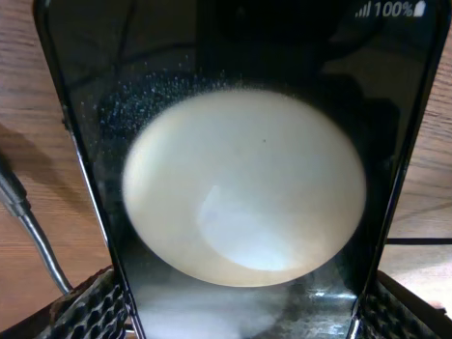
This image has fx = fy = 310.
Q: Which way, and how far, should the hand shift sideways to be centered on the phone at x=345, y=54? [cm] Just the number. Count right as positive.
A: 1.9
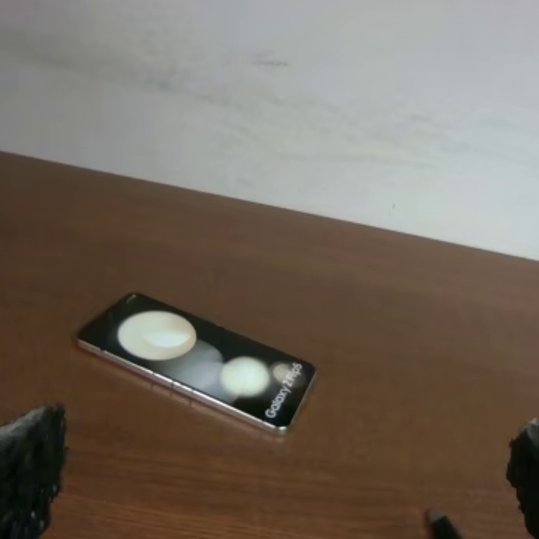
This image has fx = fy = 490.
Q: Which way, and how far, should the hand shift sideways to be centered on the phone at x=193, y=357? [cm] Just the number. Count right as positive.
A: -7.6
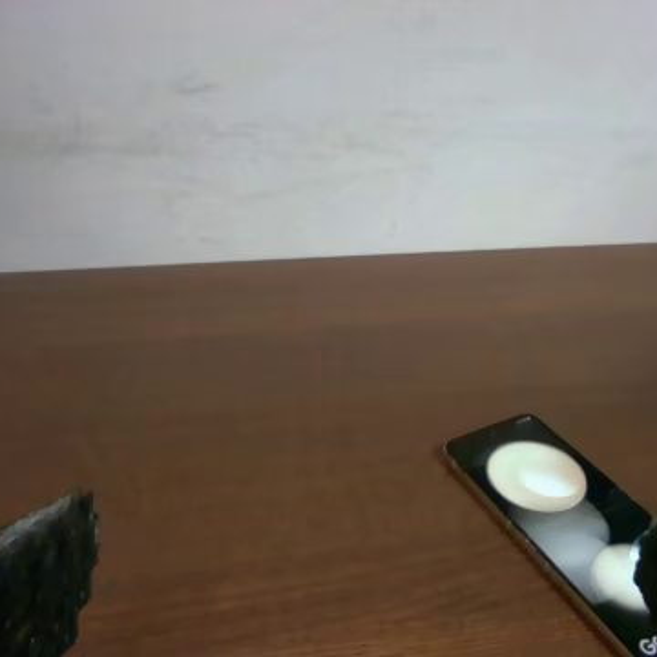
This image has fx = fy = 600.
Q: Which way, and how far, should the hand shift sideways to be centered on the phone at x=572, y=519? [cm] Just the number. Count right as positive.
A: 10.2
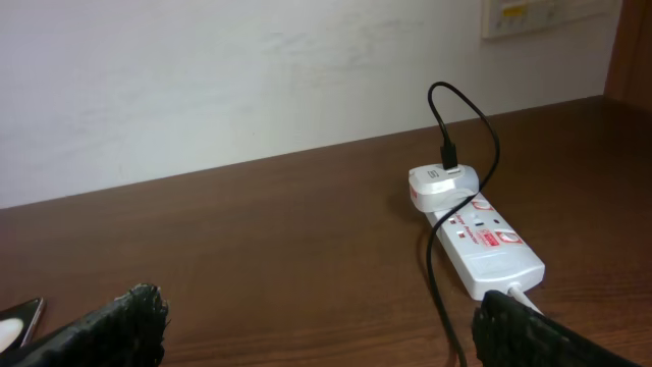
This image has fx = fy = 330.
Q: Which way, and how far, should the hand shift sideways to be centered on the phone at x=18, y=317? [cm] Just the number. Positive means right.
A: -33.1
